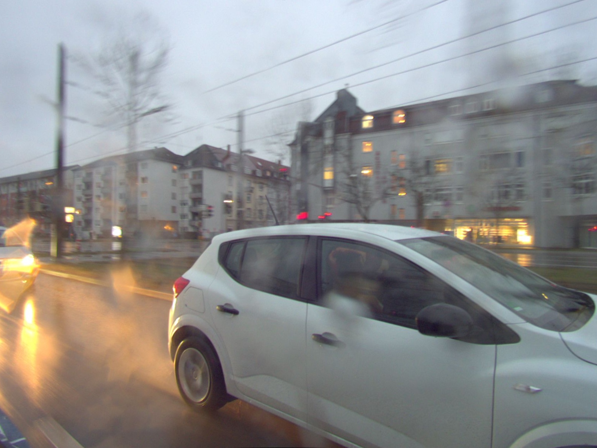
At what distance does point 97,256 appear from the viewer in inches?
852

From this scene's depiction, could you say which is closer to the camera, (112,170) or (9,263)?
(9,263)

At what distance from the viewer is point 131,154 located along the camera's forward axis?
11.4 meters

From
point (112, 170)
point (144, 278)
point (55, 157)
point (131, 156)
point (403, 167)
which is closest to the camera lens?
point (144, 278)

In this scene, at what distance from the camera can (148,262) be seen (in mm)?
17160

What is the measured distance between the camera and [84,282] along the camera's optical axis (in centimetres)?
1003

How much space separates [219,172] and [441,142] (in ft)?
151

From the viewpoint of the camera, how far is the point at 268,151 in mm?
20324

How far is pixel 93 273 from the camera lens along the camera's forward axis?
11.3 m

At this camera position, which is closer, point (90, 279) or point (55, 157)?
point (90, 279)

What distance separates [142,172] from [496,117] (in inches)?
2892

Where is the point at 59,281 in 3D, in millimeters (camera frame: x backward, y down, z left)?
(-10884, 1665, 7168)

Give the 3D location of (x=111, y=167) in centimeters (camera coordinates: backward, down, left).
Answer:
(-7475, -1132, 3829)

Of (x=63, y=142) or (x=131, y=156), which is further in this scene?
(x=63, y=142)

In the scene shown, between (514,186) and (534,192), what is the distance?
1.82m

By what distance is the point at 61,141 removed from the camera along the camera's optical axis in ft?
46.6

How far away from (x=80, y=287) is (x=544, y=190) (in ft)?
137

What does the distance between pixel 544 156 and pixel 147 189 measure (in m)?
61.6

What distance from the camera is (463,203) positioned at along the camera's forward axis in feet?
137

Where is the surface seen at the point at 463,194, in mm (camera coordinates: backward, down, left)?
(-41661, -3195, -18137)

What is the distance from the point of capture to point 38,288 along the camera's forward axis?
1021 cm

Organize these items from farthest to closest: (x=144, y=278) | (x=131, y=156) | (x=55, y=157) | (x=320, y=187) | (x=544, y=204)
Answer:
(x=320, y=187), (x=544, y=204), (x=55, y=157), (x=131, y=156), (x=144, y=278)

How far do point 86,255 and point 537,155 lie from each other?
41285 mm
